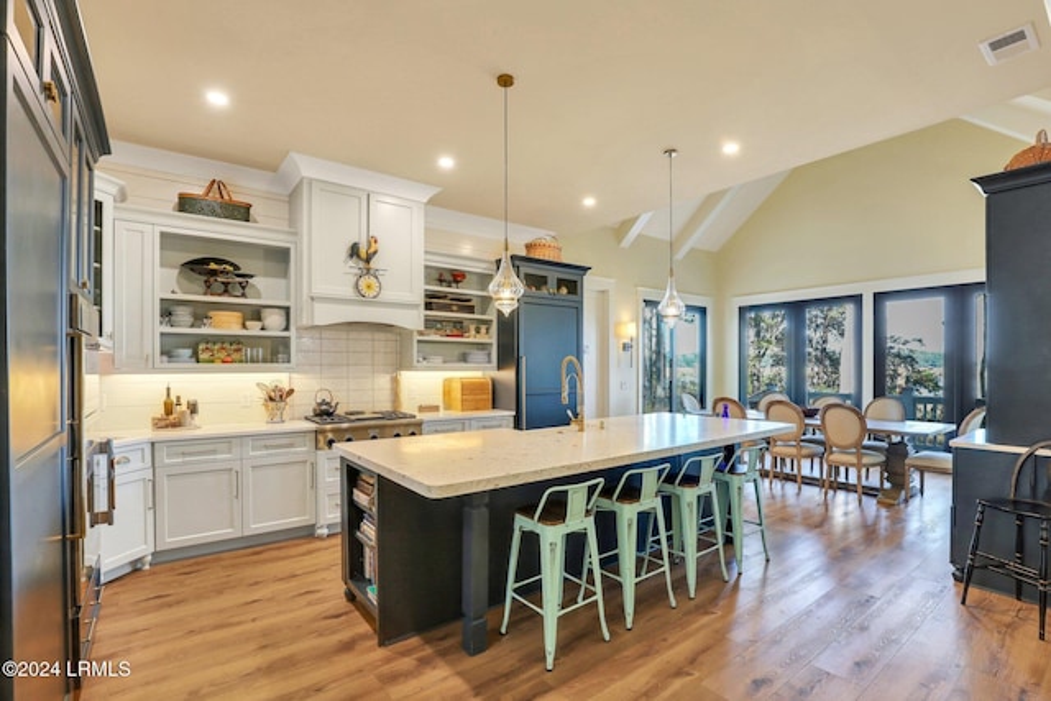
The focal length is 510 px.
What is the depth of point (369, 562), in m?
2.79
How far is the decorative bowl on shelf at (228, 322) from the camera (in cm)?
389.3
